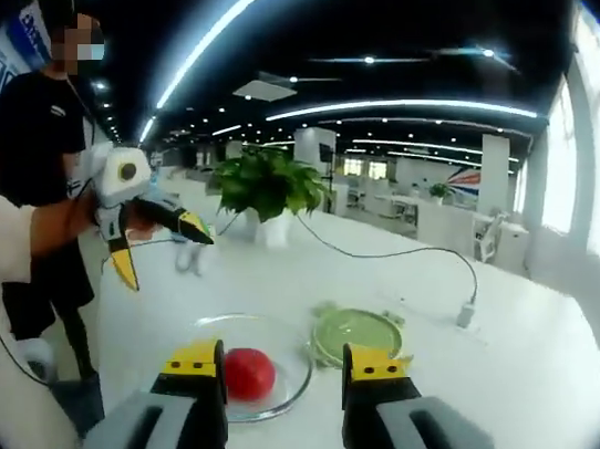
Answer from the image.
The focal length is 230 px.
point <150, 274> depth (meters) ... 0.47
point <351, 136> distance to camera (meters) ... 5.26
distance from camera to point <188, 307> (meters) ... 0.38
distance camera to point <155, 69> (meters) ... 2.63
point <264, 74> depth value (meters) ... 3.26
